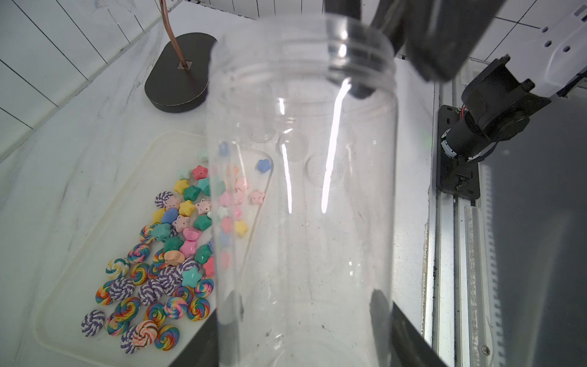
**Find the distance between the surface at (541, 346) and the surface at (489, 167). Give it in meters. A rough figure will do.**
0.26 m

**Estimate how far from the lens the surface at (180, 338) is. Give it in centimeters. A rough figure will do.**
25 cm

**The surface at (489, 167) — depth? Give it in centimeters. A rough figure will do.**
39 cm

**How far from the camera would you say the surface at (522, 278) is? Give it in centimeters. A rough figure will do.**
31 cm

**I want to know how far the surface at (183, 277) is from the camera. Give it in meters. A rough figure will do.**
0.26 m

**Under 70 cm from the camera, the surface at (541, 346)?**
Yep

